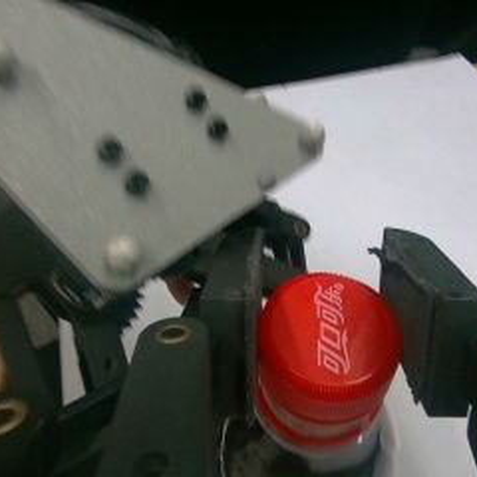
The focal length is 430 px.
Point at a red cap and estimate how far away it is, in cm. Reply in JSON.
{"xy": [324, 344], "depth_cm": 9.7}
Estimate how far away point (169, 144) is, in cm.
6.9
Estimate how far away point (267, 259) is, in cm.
15.3
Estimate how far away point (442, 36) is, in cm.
133.8
